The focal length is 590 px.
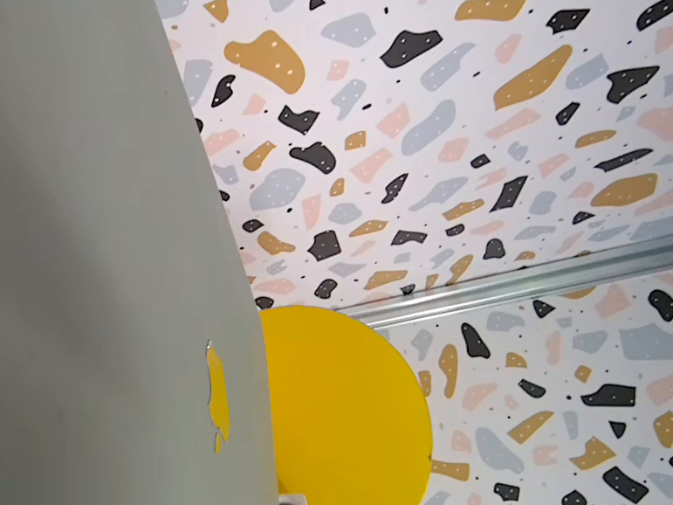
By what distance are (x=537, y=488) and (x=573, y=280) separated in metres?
0.241

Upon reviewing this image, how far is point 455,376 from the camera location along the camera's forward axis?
81.6 cm

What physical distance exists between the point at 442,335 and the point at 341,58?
1.479ft

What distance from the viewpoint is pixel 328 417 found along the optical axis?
448 millimetres

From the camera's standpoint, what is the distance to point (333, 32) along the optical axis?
452 mm

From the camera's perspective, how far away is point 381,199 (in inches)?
25.21

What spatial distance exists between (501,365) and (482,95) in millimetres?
376

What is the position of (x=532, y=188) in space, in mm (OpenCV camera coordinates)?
(183, -55, 695)

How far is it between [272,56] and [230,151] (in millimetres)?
94

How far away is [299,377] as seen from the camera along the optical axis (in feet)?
1.527

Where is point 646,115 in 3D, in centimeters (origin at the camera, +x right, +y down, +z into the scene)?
(25.5, -10.7, 64.4)

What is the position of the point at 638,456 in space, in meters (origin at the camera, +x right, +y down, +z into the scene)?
(0.324, 0.223, 0.779)

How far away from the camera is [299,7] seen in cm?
42.7

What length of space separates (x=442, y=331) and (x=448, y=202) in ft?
0.719

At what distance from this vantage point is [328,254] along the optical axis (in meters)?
0.699

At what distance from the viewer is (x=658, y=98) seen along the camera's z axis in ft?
2.053

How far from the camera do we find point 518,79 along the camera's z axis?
55.5 centimetres

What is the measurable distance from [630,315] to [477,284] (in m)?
0.173
